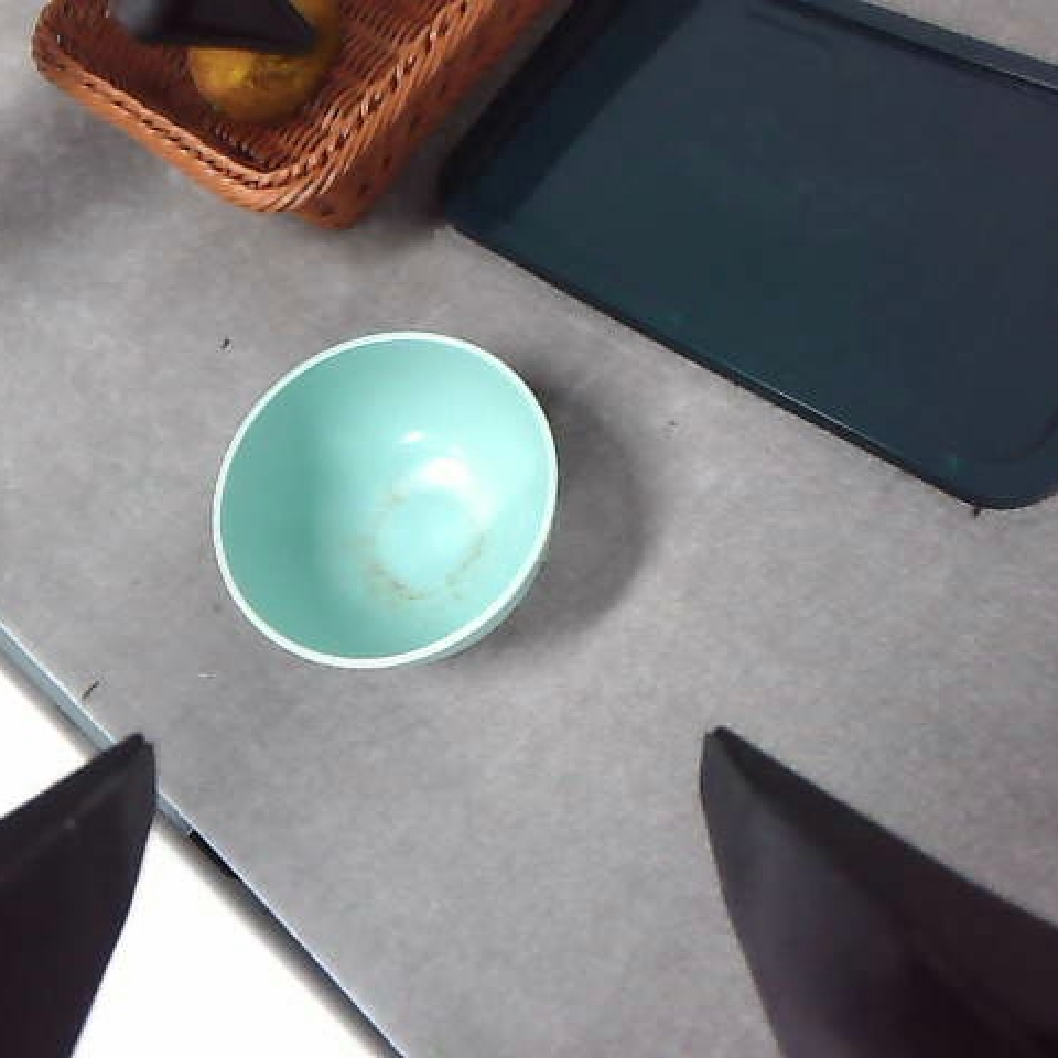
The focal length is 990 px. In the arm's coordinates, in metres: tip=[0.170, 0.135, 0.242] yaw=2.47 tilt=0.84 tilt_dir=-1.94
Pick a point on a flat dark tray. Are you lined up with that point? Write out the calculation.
Flat dark tray: at (805, 219)
Where the gripper would land if it went straight down: (642, 897)
Gap right in the image: about 0.081 m
Gap up in the image: about 0.241 m
Image right, in the arm's axes = (cos(yaw), sin(yaw)) = (cos(2.47), sin(2.47)) = (-0.783, 0.622)
Image up, in the arm's axes = (-sin(yaw), cos(yaw)) = (-0.622, -0.783)
Move = gap right * image right + gap up * image up = 0.081 * (-0.783, 0.622) + 0.241 * (-0.622, -0.783) = (-0.213, -0.138) m
Goal = tip + move = (0.170, 0.135) + (-0.213, -0.138) = (-0.043, -0.003) m
Length of the move = sqrt((-0.213)^2 + (-0.138)^2) = 0.254 m
Lined up (within 0.02 m)? 0.254 >= 0.02, so no
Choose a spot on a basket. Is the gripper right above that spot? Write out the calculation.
Basket: at (342, 131)
Where the gripper would land if it went straight down: (642, 897)
Gap right in the image: about -0.083 m
Gap up in the image: about 0.269 m
Image right, in the arm's axes = (cos(yaw), sin(yaw)) = (cos(2.47), sin(2.47)) = (-0.783, 0.622)
Image up, in the arm's axes = (-sin(yaw), cos(yaw)) = (-0.622, -0.783)
Move = gap right * image right + gap up * image up = -0.083 * (-0.783, 0.622) + 0.269 * (-0.622, -0.783) = (-0.102, -0.262) m
Goal = tip + move = (0.170, 0.135) + (-0.102, -0.262) = (0.068, -0.127) m
Length of the move = sqrt((-0.102)^2 + (-0.262)^2) = 0.281 m
Lined up (within 0.02 m)? 0.281 >= 0.02, so no
